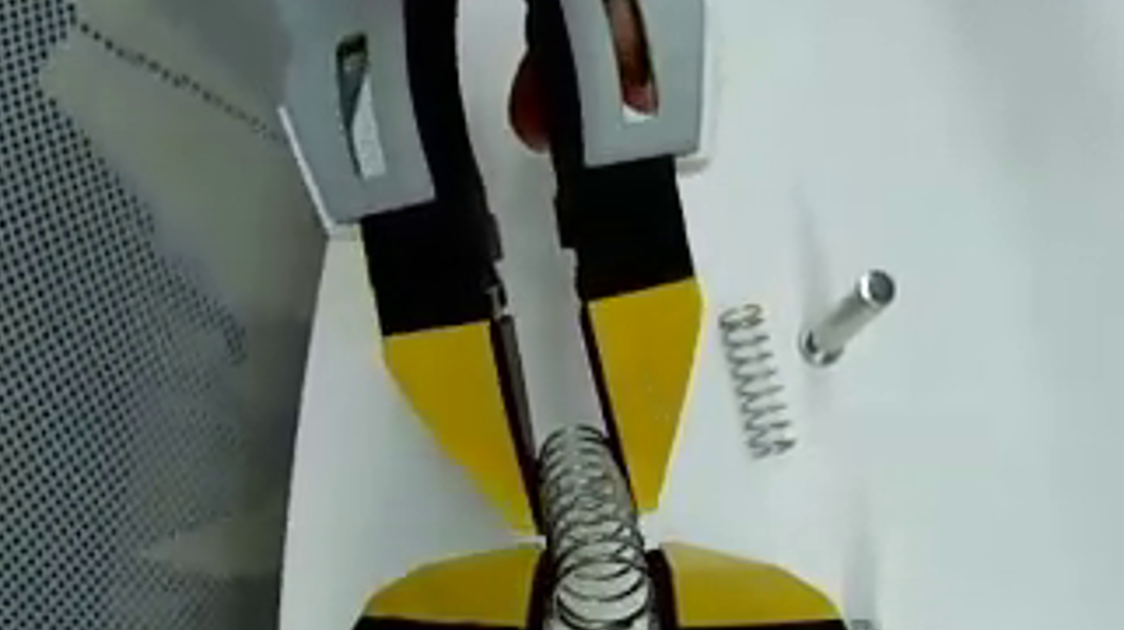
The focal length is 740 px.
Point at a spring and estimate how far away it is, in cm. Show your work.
Location: (768, 425)
Edges: (735, 305), (775, 454)
Apparent span = √((775 − 735)² + (454 − 305)²) = 154 px
Actual span ≈ 5.4 cm
Distance from the camera = focal length × actual span ÷ apparent span = 740 × 5.4 ÷ 154 = 25.9 cm
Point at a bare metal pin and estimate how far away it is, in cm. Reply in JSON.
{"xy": [821, 344], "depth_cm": 24.5}
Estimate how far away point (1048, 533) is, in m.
0.220
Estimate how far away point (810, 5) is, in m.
0.327
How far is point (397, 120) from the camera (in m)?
0.131
